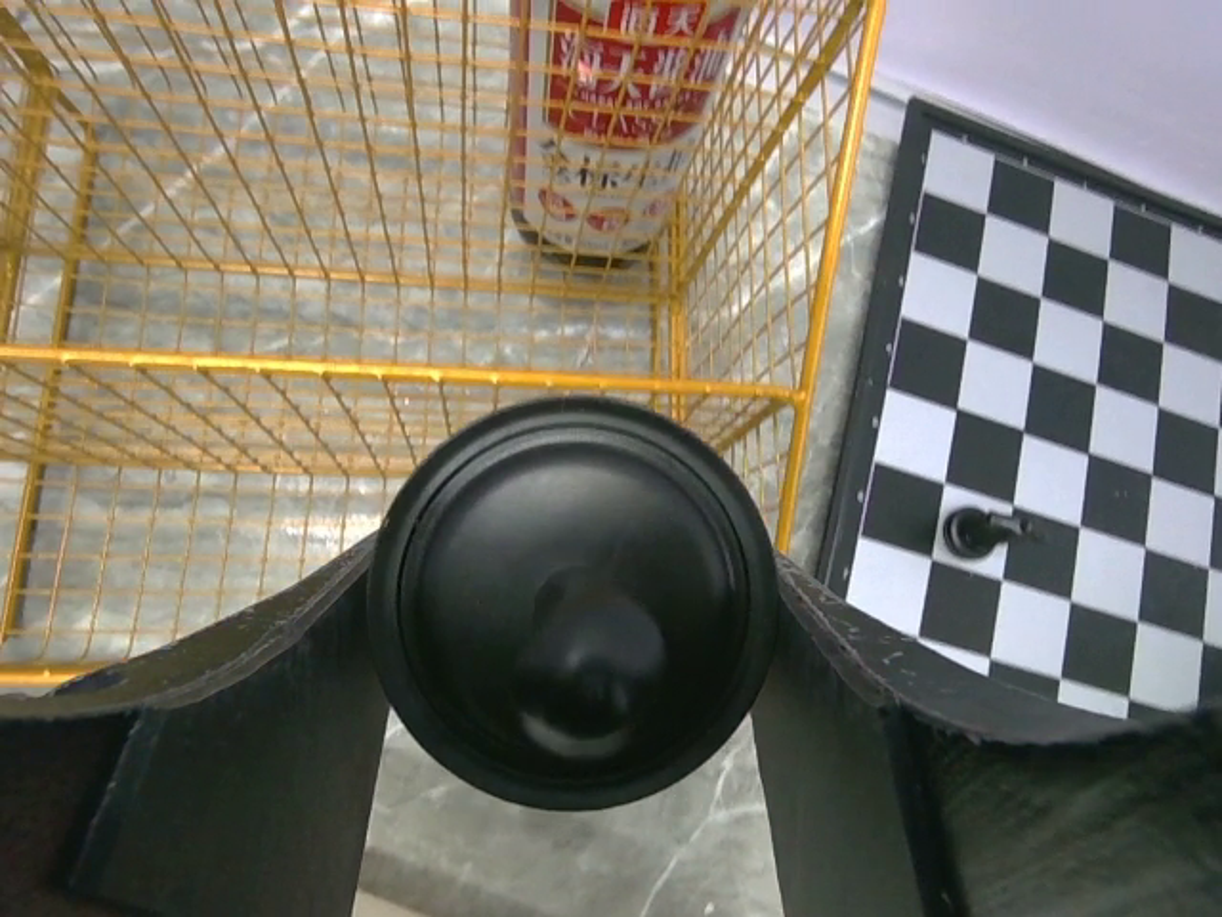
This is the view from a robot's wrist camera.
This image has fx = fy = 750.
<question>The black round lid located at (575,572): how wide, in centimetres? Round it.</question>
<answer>6 cm.</answer>
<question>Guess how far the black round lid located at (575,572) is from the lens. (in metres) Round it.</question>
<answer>0.11 m.</answer>
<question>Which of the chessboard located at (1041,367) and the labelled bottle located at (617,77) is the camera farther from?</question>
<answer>The chessboard.</answer>
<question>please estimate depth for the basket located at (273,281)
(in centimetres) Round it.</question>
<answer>32 cm.</answer>
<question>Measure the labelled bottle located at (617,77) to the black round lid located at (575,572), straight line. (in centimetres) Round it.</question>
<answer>14 cm.</answer>
